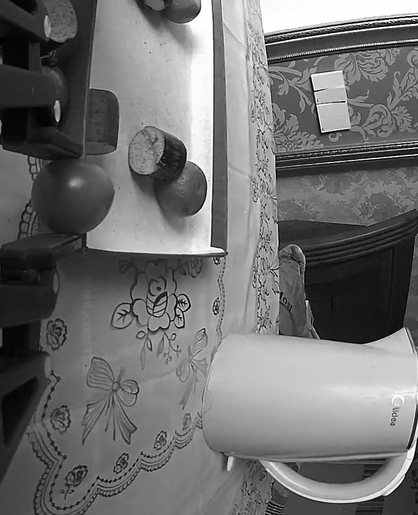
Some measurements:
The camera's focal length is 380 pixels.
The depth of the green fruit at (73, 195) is 127 mm.
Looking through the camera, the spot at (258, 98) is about 594 mm away.
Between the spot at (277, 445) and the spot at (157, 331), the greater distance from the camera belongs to the spot at (277, 445).
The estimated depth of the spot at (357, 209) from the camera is 1249 mm.
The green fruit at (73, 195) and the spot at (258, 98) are 540 mm apart.
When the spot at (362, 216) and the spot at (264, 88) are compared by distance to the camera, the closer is the spot at (264, 88).
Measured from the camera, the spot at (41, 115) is 88 mm away.
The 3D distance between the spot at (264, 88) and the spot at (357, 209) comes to 753 mm.
